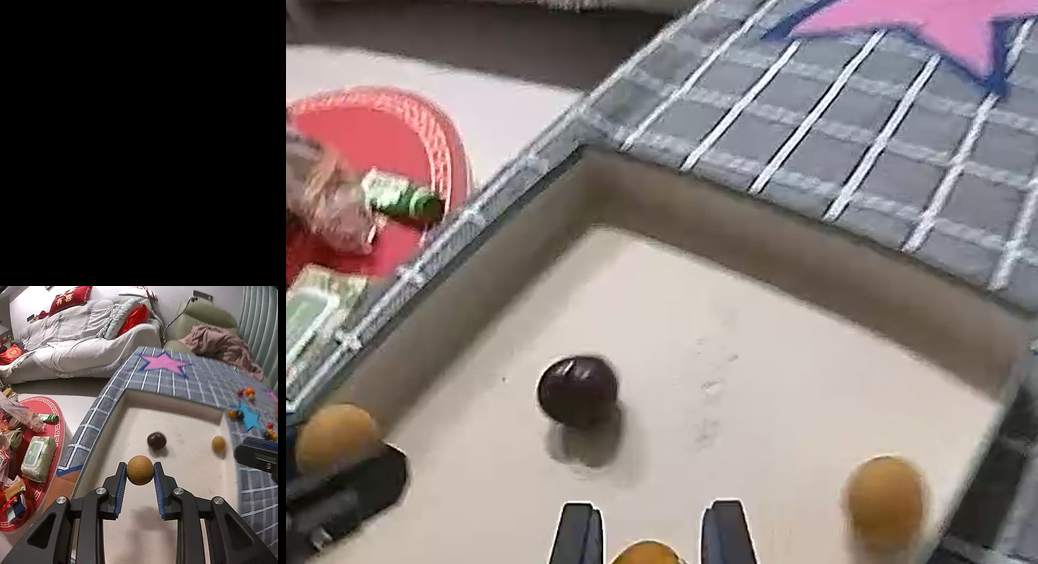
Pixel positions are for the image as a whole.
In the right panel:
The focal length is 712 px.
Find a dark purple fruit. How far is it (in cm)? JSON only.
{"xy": [577, 390], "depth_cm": 24.1}
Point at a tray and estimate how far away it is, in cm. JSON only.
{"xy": [746, 321], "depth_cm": 26.9}
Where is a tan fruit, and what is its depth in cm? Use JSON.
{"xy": [883, 499], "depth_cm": 19.4}
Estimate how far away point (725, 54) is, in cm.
38.8
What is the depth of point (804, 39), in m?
0.382
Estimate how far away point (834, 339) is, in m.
0.255
